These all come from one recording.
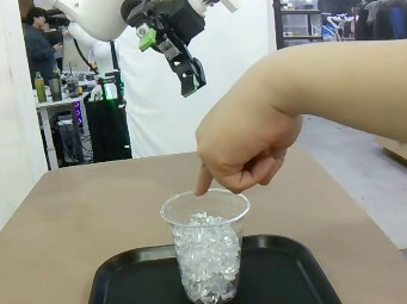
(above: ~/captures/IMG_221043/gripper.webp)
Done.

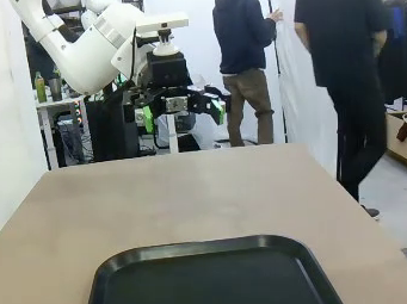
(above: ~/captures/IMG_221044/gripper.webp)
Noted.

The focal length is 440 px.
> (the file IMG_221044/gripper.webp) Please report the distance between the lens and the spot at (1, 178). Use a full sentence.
The range from the camera to the spot at (1, 178) is 1.875 m.
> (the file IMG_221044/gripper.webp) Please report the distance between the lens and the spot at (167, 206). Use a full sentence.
From where the picture was taken, the spot at (167, 206) is about 0.680 m away.
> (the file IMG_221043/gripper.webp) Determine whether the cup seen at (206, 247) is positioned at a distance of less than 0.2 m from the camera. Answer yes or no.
no
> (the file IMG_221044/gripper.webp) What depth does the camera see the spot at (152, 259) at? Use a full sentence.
The estimated depth of the spot at (152, 259) from the camera is 0.521 m.
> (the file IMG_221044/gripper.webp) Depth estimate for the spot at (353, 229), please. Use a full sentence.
The image puts the spot at (353, 229) at a depth of 0.555 m.
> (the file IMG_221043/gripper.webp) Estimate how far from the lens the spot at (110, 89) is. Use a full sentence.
The spot at (110, 89) lies at roughly 2.733 m from the camera.
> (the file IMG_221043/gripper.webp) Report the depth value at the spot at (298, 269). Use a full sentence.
The spot at (298, 269) appears at a camera distance of 0.472 m.
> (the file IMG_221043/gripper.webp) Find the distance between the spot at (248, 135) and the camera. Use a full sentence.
The distance from the camera to the spot at (248, 135) is 0.349 m.
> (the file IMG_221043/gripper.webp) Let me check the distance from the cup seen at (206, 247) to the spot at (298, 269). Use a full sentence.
The Euclidean distance from the cup seen at (206, 247) to the spot at (298, 269) measures 0.135 m.
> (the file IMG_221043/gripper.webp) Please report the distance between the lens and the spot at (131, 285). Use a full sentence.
Measured from the camera, the spot at (131, 285) is 0.473 m away.
